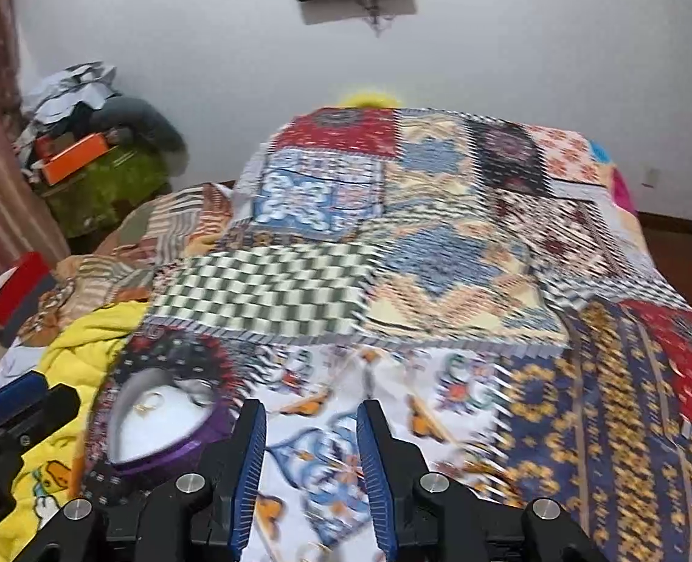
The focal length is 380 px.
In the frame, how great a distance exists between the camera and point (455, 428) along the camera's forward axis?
0.244 meters

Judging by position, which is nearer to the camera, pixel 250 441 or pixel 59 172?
pixel 250 441

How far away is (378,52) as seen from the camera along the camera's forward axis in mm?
1236

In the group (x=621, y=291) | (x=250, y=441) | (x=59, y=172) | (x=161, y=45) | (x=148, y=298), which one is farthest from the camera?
(x=161, y=45)

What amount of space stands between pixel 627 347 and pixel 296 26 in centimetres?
146.4

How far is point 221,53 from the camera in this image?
4.230 feet

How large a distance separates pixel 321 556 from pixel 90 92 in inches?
67.87

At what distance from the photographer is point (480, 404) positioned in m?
0.249

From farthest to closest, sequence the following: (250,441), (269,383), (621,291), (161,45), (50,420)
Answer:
(161,45)
(621,291)
(269,383)
(50,420)
(250,441)

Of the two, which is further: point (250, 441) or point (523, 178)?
point (523, 178)

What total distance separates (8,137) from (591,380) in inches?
86.28

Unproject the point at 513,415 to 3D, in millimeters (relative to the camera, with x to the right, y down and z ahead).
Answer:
(122, 92, 238)

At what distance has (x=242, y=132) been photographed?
5.036 feet

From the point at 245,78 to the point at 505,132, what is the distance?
1.130 meters

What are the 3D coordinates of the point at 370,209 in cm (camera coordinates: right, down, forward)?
(4.1, -11.8, 60.9)

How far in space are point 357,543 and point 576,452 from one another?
161mm

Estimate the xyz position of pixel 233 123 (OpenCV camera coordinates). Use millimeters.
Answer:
(-476, -709, 1512)

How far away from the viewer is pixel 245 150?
5.254ft

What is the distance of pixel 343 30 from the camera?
1.192 meters

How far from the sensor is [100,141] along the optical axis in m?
1.198

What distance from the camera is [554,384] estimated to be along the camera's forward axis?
0.242 meters

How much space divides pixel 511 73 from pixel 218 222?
1190 mm

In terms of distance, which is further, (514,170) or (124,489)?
(514,170)
